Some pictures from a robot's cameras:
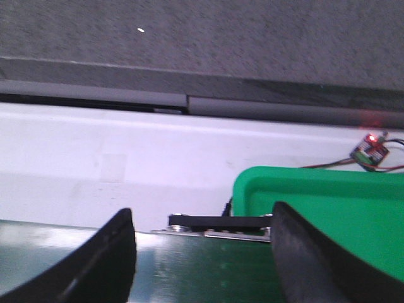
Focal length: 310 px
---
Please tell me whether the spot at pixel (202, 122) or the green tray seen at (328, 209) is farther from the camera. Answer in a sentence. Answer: The spot at pixel (202, 122) is the more distant one.
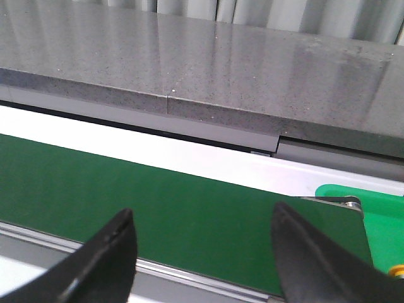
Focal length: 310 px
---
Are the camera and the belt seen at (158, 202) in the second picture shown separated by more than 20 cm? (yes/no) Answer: yes
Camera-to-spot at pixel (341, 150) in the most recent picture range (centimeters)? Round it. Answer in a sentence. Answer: The spot at pixel (341, 150) in the most recent picture sits about 58 cm away.
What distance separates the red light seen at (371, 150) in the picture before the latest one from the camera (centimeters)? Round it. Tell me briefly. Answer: Somewhere near 41 cm.
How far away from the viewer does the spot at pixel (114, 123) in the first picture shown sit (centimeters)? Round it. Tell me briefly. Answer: Somewhere near 43 cm.
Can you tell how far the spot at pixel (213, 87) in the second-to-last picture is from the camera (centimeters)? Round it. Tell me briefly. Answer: Close to 38 cm.
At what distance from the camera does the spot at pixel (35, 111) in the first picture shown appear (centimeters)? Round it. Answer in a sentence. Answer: Its depth is about 44 cm.
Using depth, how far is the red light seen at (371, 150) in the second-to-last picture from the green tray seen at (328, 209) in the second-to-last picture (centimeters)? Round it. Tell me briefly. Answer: ~10 cm
